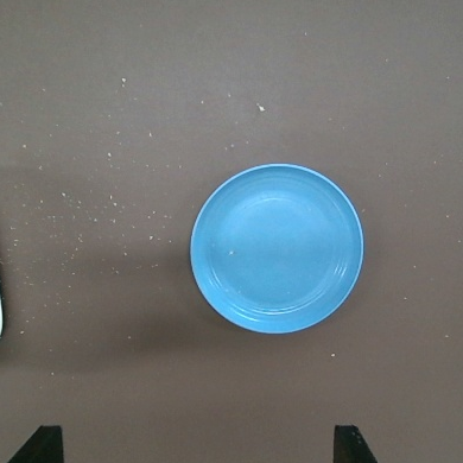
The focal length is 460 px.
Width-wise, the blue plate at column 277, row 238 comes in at 19.8 centimetres.
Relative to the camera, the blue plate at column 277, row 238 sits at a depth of 54.0 centimetres.
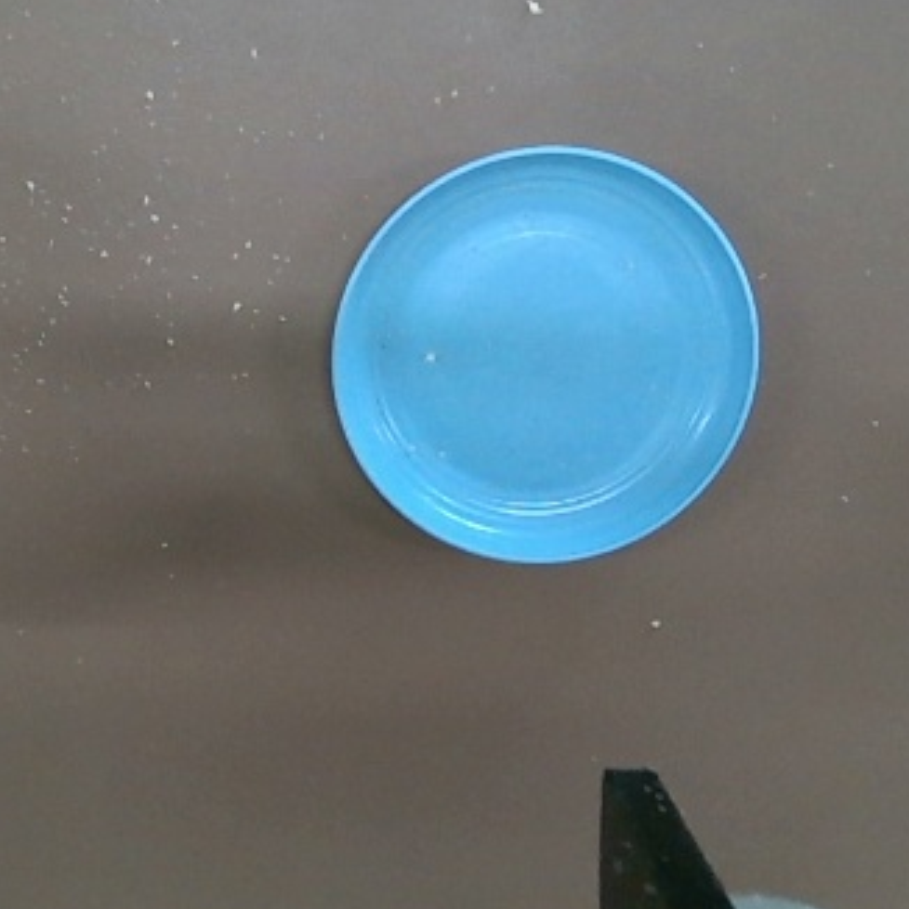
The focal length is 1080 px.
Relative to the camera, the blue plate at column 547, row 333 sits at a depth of 51.6 centimetres.
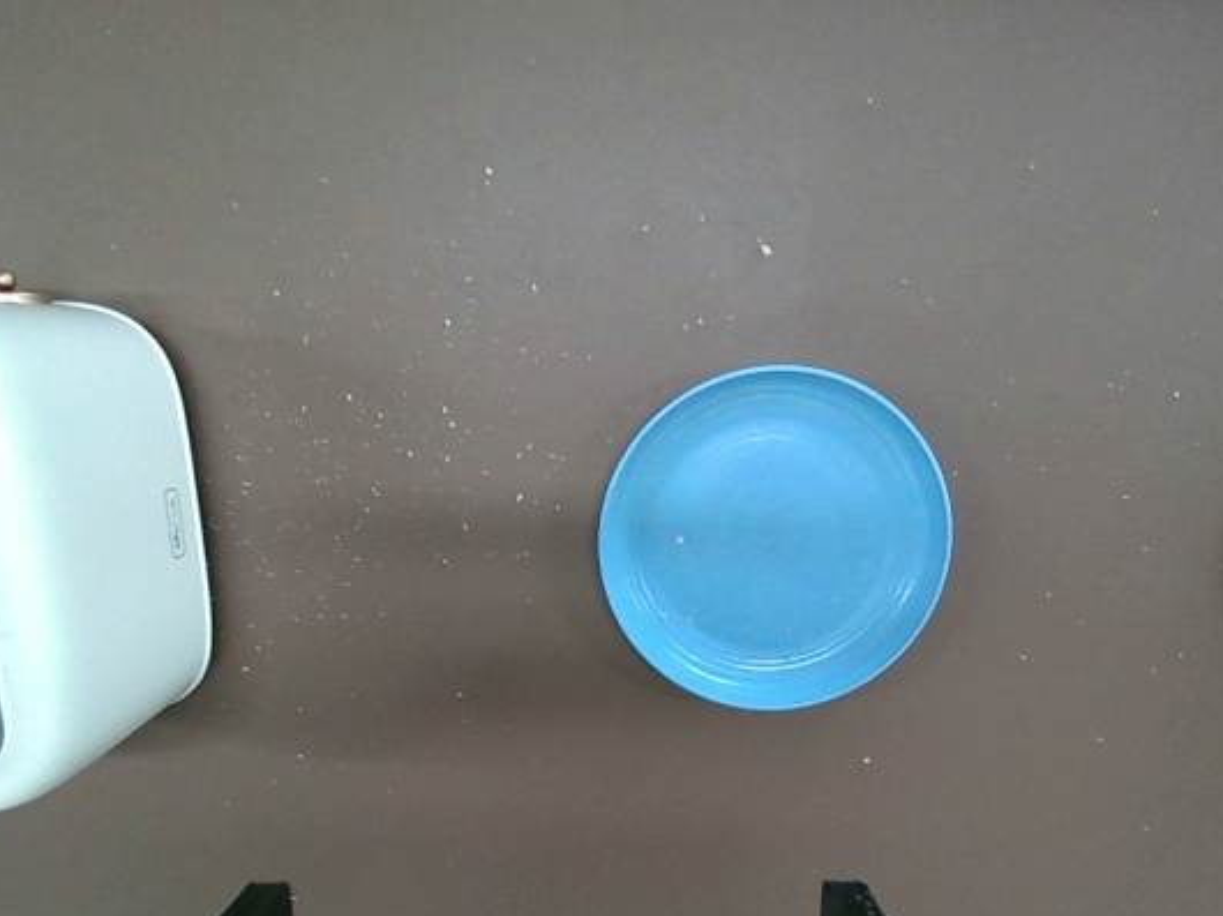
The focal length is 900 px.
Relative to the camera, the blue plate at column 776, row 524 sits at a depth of 51.6 centimetres.
